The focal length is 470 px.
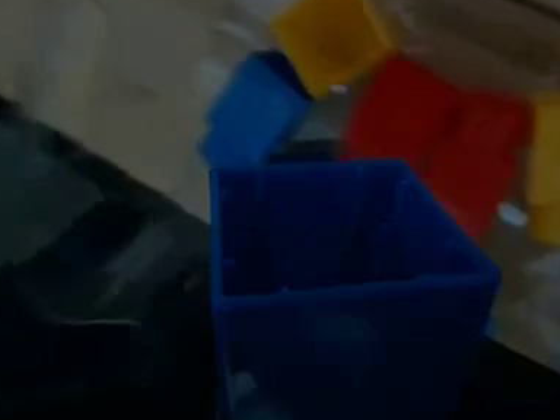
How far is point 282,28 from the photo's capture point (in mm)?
166

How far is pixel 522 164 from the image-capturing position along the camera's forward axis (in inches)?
7.34

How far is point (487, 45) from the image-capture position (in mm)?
203

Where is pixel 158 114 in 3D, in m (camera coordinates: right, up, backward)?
(-0.070, 0.055, -0.268)

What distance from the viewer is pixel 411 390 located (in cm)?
6.8

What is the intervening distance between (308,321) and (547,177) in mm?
156

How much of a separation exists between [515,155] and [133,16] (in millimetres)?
198

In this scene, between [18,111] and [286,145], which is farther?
[18,111]

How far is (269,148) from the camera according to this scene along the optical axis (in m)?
0.214

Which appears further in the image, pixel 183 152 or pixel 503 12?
pixel 183 152

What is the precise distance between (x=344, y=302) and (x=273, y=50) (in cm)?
19.2

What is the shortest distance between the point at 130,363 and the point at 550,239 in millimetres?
184

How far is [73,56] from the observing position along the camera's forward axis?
27.2cm

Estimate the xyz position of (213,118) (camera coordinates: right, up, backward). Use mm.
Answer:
(-31, 42, -218)

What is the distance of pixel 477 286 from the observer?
0.061 meters

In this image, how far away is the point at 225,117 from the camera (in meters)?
0.214

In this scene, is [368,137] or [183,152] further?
[183,152]
